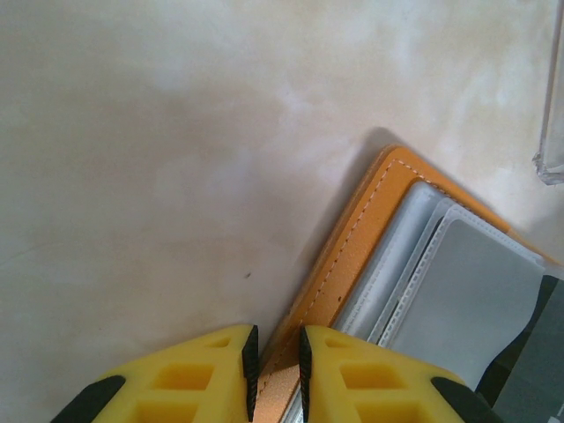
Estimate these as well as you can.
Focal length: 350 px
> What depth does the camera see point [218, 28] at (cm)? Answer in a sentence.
Seen from the camera, point [218, 28] lies at a depth of 7.1 centimeters.
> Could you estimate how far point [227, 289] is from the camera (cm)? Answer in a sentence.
The distance from the camera to point [227, 289] is 8.6 centimeters.
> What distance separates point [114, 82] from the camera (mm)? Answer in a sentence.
The range from the camera to point [114, 82] is 66 millimeters.
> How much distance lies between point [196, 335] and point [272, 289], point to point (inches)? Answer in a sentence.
The distance separating point [196, 335] and point [272, 289] is roughly 0.9 inches.
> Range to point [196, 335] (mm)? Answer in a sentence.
The distance between the lens and point [196, 335] is 86 millimeters.
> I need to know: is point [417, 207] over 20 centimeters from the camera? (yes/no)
no
